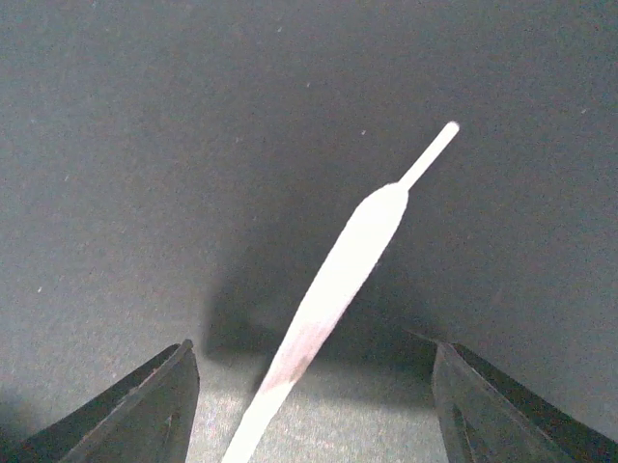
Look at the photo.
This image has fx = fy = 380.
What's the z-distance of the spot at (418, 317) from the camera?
3.8 in
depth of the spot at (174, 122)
3.9 in
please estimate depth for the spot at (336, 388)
4.0 in
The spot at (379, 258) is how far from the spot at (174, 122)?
2.6 in
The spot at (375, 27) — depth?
3.6 in
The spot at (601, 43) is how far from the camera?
3.4 in
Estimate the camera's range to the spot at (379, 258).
3.8 in
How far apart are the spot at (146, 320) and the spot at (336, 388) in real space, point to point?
2.2 in
